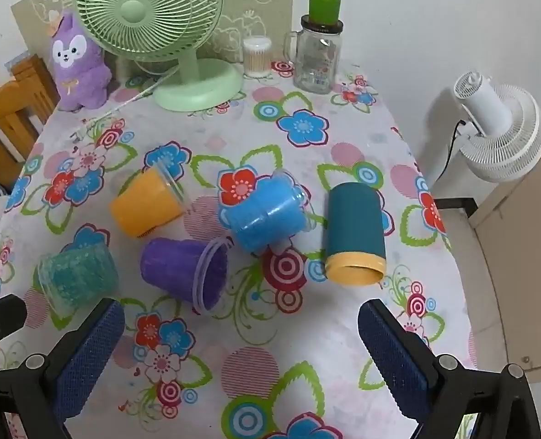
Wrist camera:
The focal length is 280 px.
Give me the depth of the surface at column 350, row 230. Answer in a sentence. Looking through the camera, the surface at column 350, row 230 is about 29 cm away.
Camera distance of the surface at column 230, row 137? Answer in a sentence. Measured from the camera, the surface at column 230, row 137 is 42 cm away.
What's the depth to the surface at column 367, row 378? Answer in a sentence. The camera sees the surface at column 367, row 378 at a depth of 26 cm.
